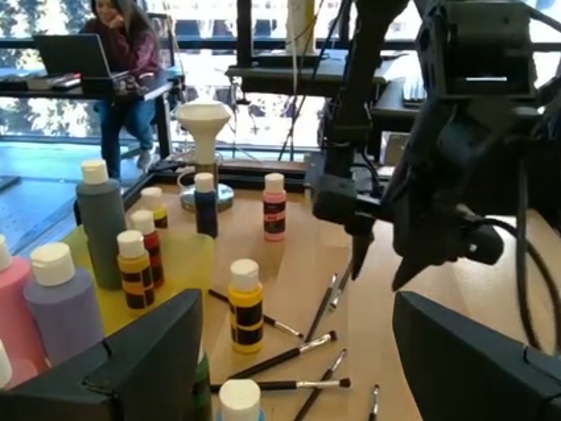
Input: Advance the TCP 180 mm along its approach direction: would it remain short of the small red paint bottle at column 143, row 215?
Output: yes
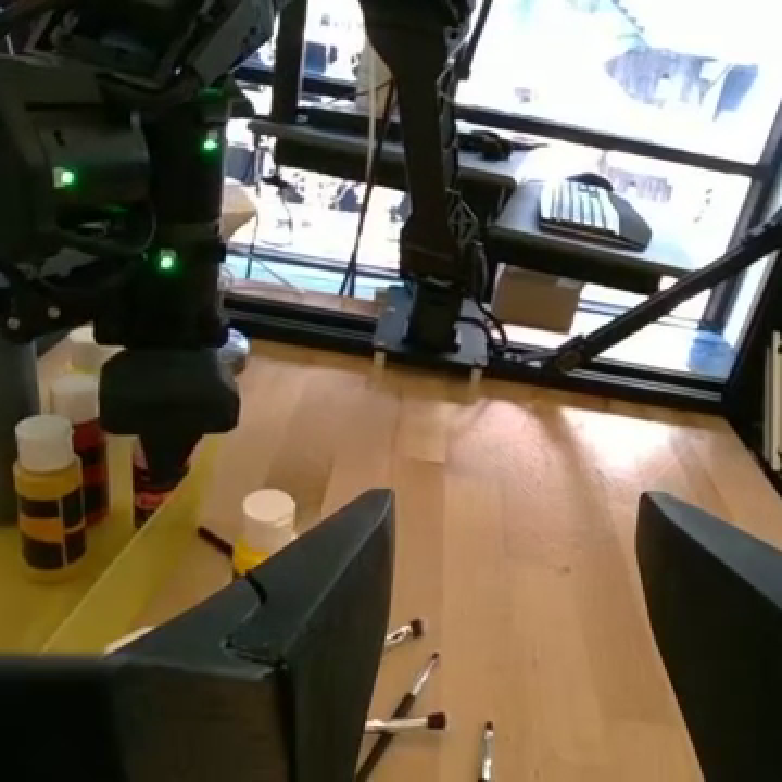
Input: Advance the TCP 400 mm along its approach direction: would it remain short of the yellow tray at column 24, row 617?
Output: no
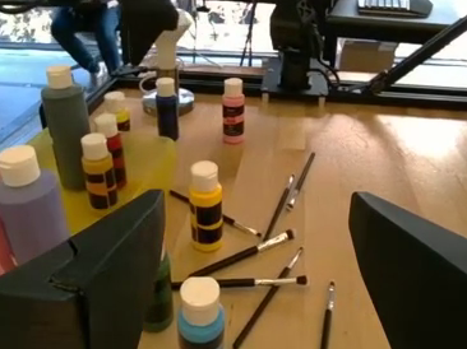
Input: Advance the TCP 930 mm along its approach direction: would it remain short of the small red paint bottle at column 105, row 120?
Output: no
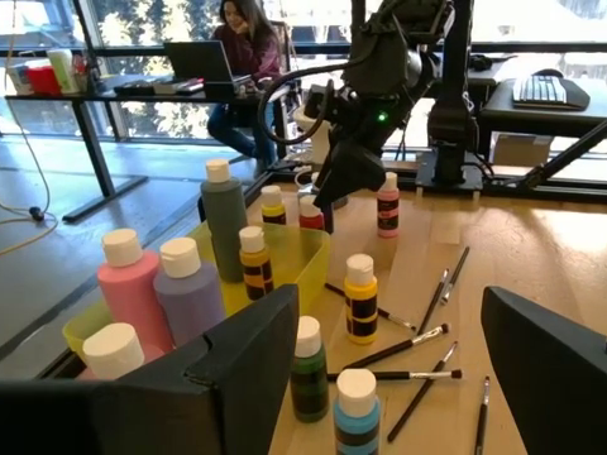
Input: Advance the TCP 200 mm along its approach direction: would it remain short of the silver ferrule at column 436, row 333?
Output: yes
